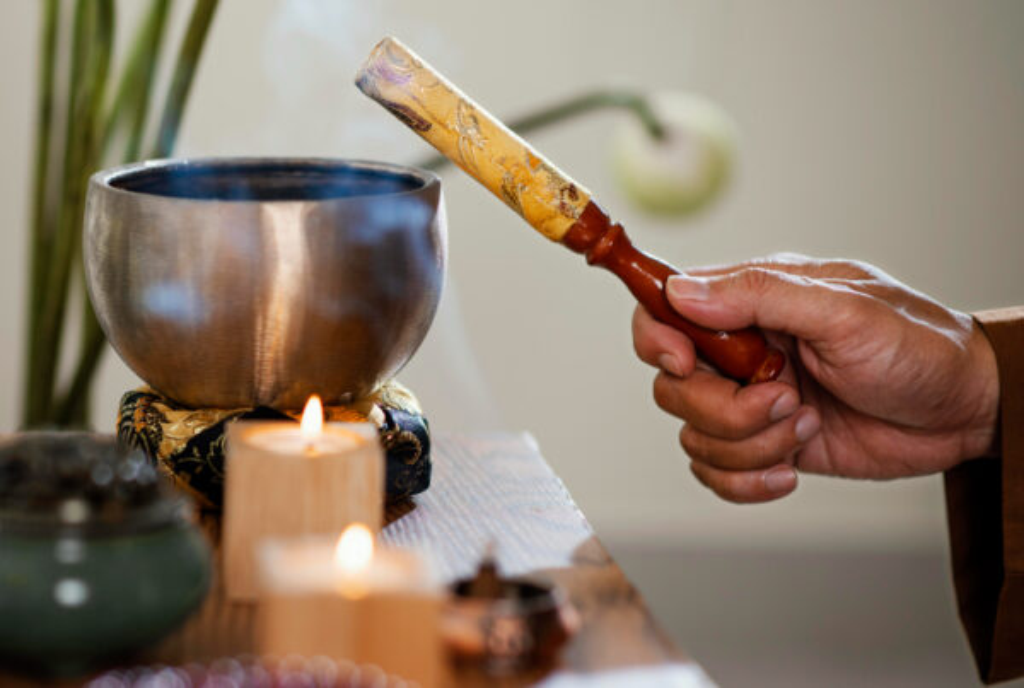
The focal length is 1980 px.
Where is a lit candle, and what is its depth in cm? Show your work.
Pixel: (296, 485)
Endpoints: (224, 540), (376, 429)
Span in pixels = √((376 − 224)² + (540 − 429)²) = 188 px
Physical span ≈ 6.6 cm
Depth = focal length × physical span / span in pixels = 1980 × 6.6 / 188 = 69.5 cm
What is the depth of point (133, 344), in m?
0.787
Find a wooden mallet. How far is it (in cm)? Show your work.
Pixel: (543, 198)
Endpoints: (369, 58), (768, 379)
Span in pixels = √((768 − 369)² + (379 − 58)²) = 512 px
Physical span ≈ 21.1 cm
Depth = focal length × physical span / span in pixels = 1980 × 21.1 / 512 = 81.6 cm
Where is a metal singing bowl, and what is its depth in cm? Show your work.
Pixel: (265, 275)
Endpoints: (87, 275), (442, 275)
Span in pixels = 442 − 87 = 355 px
Physical span ≈ 13.9 cm
Depth = focal length × physical span / span in pixels = 1980 × 13.9 / 355 = 77.5 cm
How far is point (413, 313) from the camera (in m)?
0.803
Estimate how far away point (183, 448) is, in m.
0.787
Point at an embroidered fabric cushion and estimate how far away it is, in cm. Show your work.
Pixel: (207, 425)
Endpoints: (118, 436), (429, 439)
Span in pixels = √((429 − 118)² + (439 − 436)²) = 311 px
Physical span ≈ 12.6 cm
Depth = focal length × physical span / span in pixels = 1980 × 12.6 / 311 = 80.2 cm
